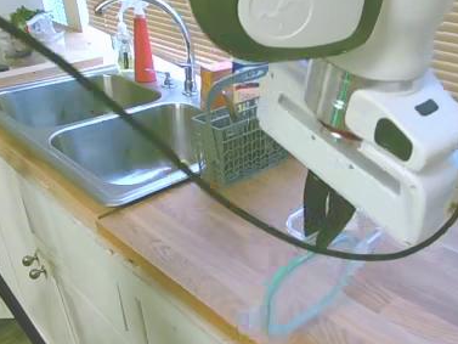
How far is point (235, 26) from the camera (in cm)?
25.7
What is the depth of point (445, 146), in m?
0.320
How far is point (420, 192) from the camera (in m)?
0.331
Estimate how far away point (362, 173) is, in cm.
37.8
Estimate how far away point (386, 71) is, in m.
0.312
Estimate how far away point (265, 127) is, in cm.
45.7
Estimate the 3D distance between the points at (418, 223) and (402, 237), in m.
0.026
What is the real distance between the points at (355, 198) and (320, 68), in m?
0.116
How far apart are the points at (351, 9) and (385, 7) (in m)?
0.032
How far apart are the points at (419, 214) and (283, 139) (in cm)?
15.4
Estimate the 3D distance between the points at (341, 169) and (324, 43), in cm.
14.4
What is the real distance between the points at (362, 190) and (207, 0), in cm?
19.7
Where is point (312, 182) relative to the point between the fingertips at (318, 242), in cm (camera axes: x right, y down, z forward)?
-0.9, -6.1, -4.8
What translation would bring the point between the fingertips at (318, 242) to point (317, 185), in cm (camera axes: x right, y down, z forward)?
-0.5, -5.9, -5.2
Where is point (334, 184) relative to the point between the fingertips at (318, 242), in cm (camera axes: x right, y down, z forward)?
0.8, -6.0, -8.2
